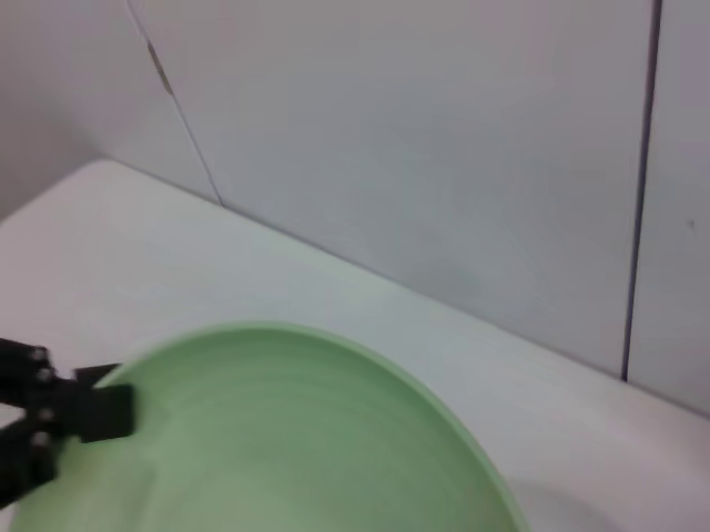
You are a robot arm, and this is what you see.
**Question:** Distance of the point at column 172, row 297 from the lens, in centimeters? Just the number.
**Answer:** 57.3

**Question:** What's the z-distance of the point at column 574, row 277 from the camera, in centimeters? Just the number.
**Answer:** 39.1

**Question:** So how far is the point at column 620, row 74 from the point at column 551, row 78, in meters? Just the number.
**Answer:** 0.033

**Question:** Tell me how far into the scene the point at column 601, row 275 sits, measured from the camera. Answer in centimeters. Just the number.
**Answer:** 37.6

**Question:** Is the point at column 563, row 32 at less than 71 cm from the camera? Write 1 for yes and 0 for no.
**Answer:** 1

